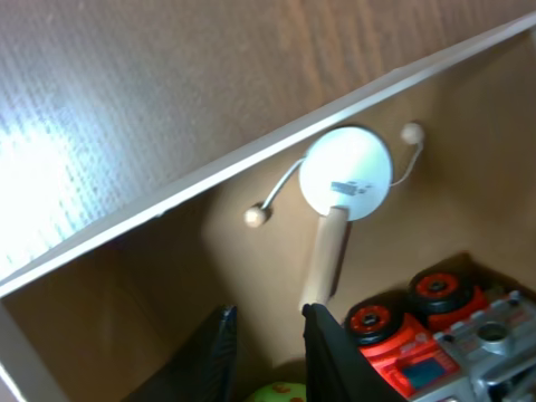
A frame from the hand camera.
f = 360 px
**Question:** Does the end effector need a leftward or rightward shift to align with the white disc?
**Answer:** Right

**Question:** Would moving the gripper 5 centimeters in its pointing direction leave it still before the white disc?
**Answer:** Yes

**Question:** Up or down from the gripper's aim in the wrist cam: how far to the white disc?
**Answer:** 0.3 centimeters up

